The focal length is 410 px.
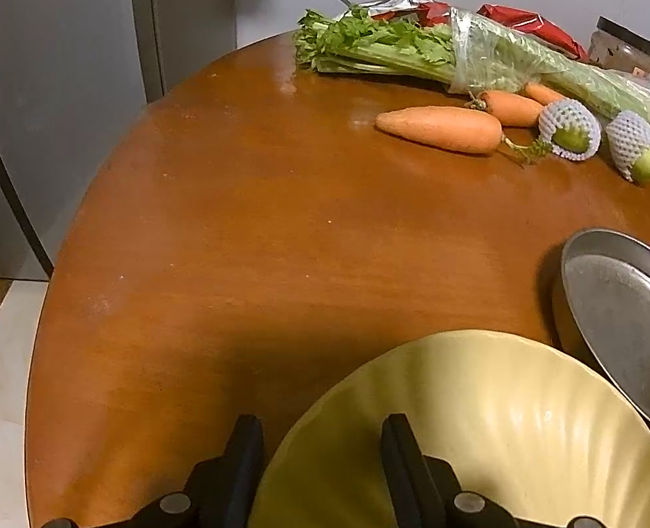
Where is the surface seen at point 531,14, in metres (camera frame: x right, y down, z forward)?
(0.217, -0.279, 0.334)

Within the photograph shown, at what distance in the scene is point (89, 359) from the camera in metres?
0.144

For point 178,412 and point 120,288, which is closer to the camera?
point 178,412

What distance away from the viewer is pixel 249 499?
8.5cm

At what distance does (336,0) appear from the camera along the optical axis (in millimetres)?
1086

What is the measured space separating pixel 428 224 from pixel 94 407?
7.24 inches

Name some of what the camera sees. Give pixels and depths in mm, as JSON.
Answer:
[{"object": "bench", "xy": [211, 257], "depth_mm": 187}]

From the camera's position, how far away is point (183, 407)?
0.134 metres

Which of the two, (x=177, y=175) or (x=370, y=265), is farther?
(x=177, y=175)

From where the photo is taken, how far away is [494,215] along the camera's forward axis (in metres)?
0.229

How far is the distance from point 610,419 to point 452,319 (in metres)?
0.082

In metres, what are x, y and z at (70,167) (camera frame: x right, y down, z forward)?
(-0.575, -0.242, 0.778)

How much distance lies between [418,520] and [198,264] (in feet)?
0.487

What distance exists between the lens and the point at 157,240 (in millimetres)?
194

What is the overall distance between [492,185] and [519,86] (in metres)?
0.157

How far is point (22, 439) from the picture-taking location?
2.475 feet

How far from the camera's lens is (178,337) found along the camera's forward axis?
0.155 metres

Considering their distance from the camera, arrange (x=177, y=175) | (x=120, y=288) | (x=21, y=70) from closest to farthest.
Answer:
(x=120, y=288)
(x=177, y=175)
(x=21, y=70)
